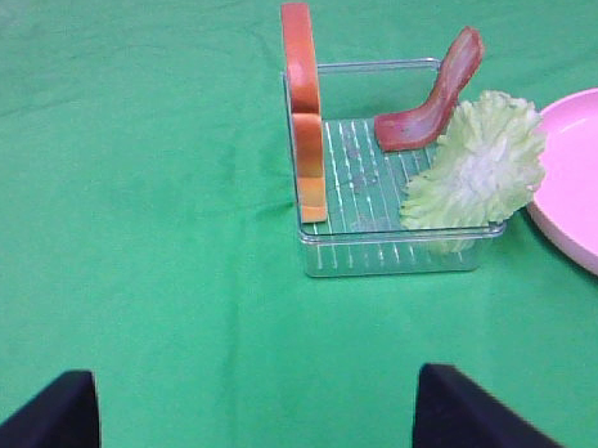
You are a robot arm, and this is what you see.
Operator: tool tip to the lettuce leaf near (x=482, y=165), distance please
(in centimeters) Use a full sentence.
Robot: The gap between the jaw tips and the lettuce leaf near (x=482, y=165) is about 36.7 centimeters.
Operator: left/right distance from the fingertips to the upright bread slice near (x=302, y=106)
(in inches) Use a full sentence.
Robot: To be in line with the upright bread slice near (x=302, y=106), the fingertips should slide 1.4 inches to the right.
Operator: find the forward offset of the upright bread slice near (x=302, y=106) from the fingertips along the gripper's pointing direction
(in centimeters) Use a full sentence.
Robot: For the fingertips to be even with the upright bread slice near (x=302, y=106), the arm must advance 30.6 centimeters.
